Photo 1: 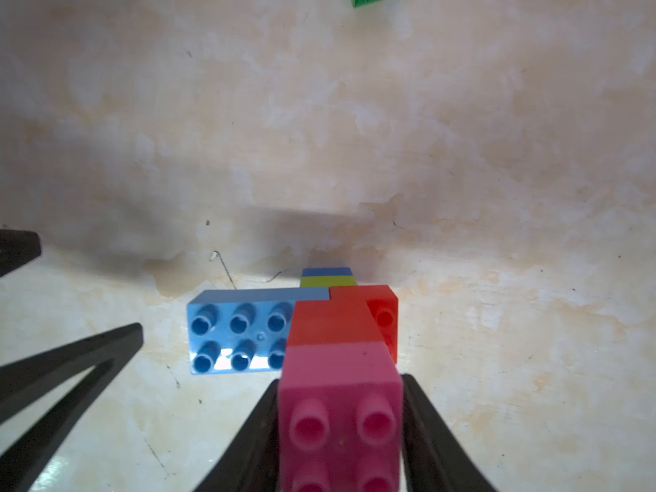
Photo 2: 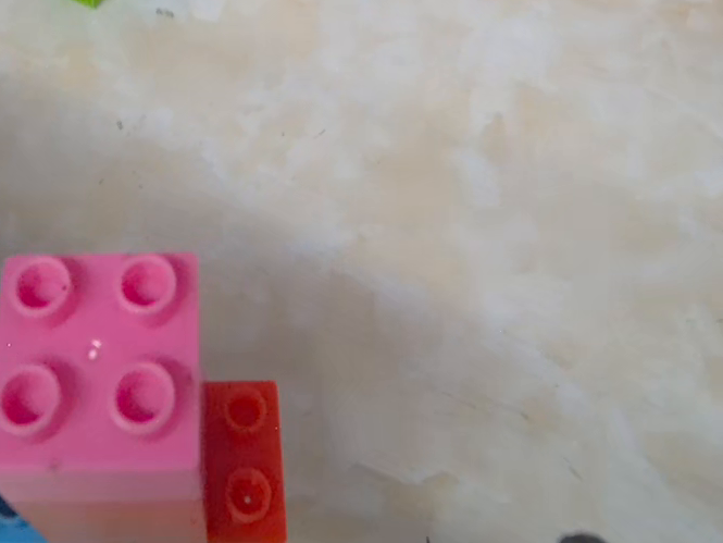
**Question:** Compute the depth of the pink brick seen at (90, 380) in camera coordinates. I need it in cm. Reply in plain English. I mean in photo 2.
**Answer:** Looking through the camera, the pink brick seen at (90, 380) is about 10.5 centimetres away.

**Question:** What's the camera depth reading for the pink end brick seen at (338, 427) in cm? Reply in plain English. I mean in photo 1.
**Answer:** In camera coordinates, the pink end brick seen at (338, 427) has a depth of 7.7 centimetres.

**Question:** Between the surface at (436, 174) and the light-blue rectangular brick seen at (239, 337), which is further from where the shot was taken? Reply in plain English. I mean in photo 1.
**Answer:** In terms of distance to the camera, between the light-blue rectangular brick seen at (239, 337) and the surface at (436, 174) the larger belongs to the surface at (436, 174).

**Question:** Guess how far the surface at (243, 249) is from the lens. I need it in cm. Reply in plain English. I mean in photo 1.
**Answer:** The distance between the camera and the surface at (243, 249) comes out to 19.0 centimetres.

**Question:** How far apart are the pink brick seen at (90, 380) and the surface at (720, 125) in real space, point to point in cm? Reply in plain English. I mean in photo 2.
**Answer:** The estimated distance from the surface at (720, 125) to the pink brick seen at (90, 380) is 27.2 centimetres.

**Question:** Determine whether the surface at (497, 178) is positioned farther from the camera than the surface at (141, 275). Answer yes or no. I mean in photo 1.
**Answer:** no

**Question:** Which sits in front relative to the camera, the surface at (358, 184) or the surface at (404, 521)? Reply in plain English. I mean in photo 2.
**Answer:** Of the surface at (358, 184) and the surface at (404, 521), the lower depth value goes to the surface at (404, 521).

